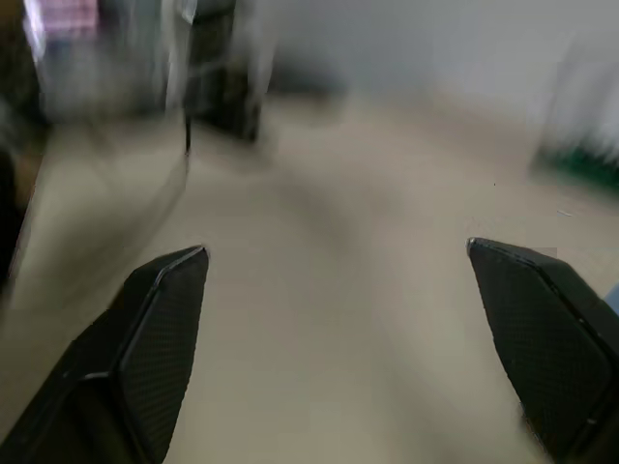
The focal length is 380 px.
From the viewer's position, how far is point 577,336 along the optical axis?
62 mm

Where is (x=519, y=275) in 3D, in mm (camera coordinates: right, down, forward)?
(45, 9, 79)

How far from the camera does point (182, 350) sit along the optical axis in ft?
0.261

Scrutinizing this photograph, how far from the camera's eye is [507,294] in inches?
3.29

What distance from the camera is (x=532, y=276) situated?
74 mm

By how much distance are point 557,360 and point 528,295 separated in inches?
0.52

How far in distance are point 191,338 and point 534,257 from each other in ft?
0.248

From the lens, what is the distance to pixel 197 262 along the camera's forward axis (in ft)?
0.302

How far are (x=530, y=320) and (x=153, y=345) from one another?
0.235 ft

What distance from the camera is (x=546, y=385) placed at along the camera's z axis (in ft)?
0.230

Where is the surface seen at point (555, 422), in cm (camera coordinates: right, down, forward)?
(4.6, 3.5, 6.8)

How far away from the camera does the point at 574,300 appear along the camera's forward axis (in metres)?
0.066

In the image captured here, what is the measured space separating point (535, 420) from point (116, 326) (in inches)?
3.15

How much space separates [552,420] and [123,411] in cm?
7.4

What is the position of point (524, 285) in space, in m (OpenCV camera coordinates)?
(0.045, 0.011, 0.077)

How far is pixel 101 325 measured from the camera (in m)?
0.062

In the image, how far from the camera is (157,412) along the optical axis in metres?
0.067
